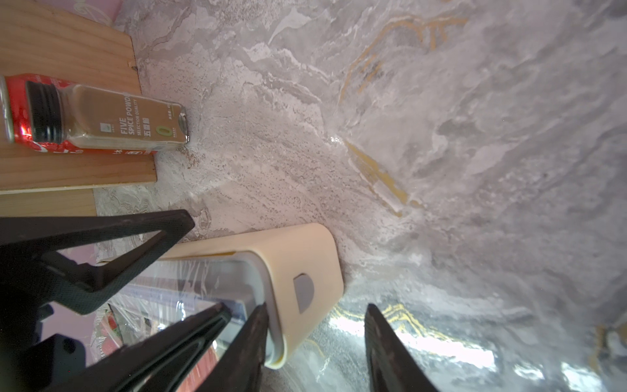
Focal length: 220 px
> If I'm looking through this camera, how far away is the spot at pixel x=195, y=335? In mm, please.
approximately 90 millimeters
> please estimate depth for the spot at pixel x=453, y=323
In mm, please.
approximately 110 millimeters
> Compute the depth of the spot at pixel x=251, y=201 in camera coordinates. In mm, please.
approximately 191 millimeters
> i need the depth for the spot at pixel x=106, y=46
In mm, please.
approximately 284 millimeters
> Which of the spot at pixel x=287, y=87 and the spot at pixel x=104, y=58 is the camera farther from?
the spot at pixel x=104, y=58
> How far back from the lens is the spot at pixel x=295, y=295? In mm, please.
approximately 105 millimeters
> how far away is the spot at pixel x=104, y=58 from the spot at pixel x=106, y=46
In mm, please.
approximately 18 millimeters
